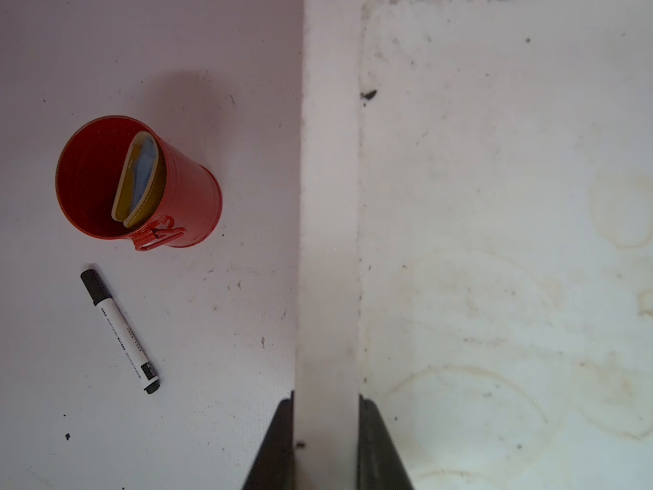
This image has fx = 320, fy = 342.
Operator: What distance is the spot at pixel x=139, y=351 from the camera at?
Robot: about 35.3 cm
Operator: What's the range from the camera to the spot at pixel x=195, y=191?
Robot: about 30.0 cm
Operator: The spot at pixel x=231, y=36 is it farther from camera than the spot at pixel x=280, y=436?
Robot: yes
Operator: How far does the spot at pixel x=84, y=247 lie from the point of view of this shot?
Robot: about 37.1 cm
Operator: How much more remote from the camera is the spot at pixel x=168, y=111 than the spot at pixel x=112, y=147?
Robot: about 9.8 cm
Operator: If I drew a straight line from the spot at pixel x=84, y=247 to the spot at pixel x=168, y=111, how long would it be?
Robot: about 17.8 cm
